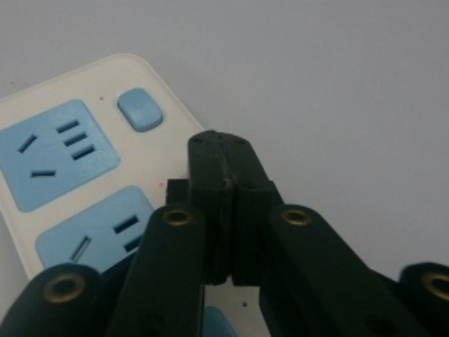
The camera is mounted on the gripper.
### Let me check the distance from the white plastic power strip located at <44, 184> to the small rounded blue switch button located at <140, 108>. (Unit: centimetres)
As the crow flies, the white plastic power strip located at <44, 184> to the small rounded blue switch button located at <140, 108> is 4 centimetres.

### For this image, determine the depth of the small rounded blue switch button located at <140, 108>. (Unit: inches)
From the viewpoint of this photo, the small rounded blue switch button located at <140, 108> is 5 inches away.

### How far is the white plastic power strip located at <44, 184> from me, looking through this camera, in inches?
The distance between the lens and the white plastic power strip located at <44, 184> is 4 inches.

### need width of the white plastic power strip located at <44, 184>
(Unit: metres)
For the white plastic power strip located at <44, 184>, the width is 0.07 metres.

